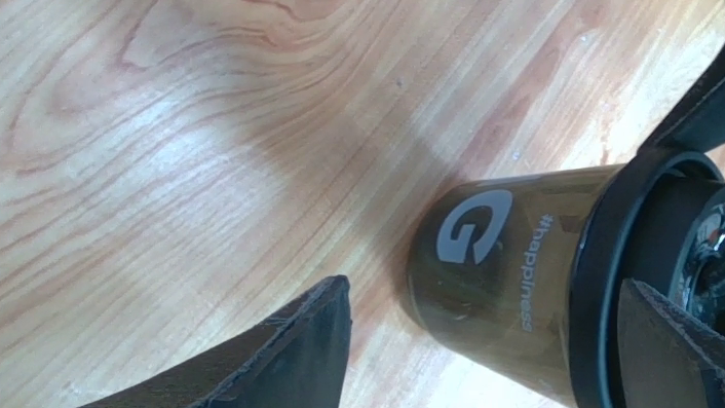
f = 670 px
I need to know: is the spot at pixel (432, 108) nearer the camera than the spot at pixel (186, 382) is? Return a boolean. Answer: false
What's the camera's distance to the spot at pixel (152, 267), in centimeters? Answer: around 20.0 cm
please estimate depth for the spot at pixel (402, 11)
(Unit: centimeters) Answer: around 24.0 cm
